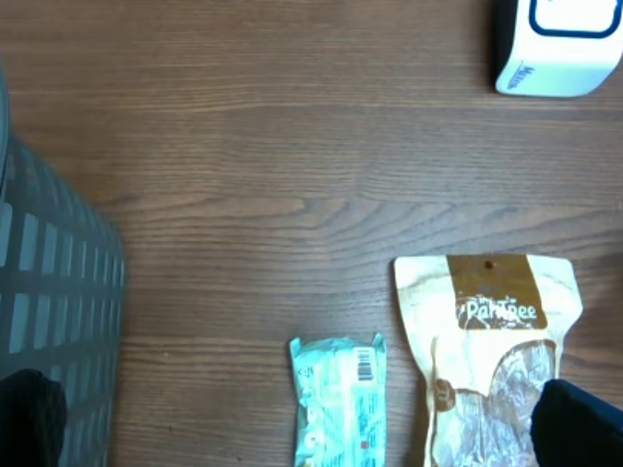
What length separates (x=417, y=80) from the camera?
461 millimetres

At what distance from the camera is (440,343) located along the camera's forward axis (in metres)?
0.391

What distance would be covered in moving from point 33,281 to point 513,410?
338mm

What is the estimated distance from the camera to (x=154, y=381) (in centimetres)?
41.4

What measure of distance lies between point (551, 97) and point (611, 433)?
1.477ft

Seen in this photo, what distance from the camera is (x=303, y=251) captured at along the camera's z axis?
1.423 ft

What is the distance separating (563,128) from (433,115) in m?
0.119

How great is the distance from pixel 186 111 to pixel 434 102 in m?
0.227

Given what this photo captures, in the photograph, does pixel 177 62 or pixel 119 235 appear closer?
pixel 119 235

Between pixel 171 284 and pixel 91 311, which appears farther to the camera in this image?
pixel 171 284

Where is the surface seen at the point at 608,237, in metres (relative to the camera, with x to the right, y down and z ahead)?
(0.258, 0.003, 0.442)

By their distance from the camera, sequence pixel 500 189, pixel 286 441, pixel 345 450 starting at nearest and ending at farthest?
pixel 345 450
pixel 286 441
pixel 500 189

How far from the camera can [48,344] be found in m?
0.245

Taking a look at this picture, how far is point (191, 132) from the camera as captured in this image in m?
0.449

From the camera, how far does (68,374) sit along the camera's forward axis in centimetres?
27.6

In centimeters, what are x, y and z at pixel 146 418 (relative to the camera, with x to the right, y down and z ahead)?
(-13.6, 15.3, 40.9)

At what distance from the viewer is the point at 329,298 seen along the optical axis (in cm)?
42.8

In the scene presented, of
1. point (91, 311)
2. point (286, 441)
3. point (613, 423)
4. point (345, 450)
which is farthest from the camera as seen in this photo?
point (286, 441)

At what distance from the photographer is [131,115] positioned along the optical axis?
450 mm

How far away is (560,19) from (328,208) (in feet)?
0.789

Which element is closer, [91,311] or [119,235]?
[91,311]

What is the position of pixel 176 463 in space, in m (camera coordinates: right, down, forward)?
(-0.110, 0.187, 0.404)

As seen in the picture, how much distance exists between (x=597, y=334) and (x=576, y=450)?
399mm
